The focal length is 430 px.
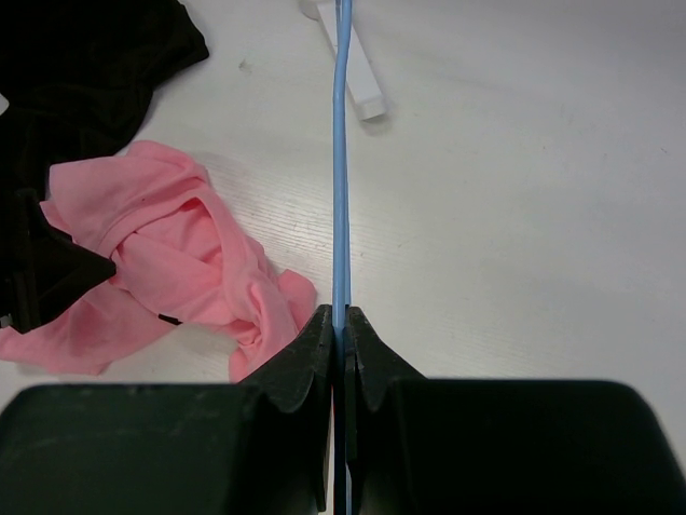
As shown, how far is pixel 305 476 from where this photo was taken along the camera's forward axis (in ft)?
0.20

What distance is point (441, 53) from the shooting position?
457mm

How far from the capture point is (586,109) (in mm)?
422

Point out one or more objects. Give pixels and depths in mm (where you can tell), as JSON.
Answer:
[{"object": "rack", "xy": [358, 84], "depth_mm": 430}, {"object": "hanger", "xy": [340, 160]}]

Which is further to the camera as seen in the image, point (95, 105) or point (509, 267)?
point (95, 105)

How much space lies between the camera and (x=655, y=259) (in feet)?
1.23

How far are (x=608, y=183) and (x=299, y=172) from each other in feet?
0.97

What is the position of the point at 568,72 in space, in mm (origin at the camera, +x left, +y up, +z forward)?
(-234, 191, 437)

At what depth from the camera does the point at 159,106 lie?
1.541 ft

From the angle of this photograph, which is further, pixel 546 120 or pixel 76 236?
pixel 546 120

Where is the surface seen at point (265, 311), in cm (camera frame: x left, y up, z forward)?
(5.9, -4.1, 32.6)

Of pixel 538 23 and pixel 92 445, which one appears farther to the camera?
pixel 538 23

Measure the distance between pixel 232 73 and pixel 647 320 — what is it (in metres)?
0.48

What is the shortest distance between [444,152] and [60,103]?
416 millimetres

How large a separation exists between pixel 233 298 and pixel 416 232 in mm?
178

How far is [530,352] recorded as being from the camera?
360 mm

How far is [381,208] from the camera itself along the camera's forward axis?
41.0 cm

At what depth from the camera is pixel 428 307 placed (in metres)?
0.38
